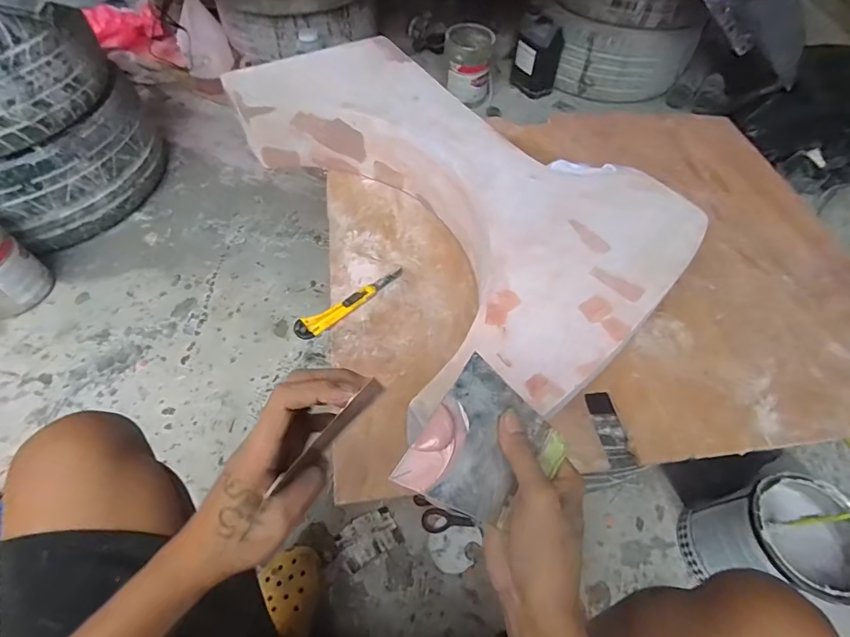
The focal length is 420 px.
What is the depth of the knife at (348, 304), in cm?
67.6
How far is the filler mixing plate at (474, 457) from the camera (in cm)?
31.5
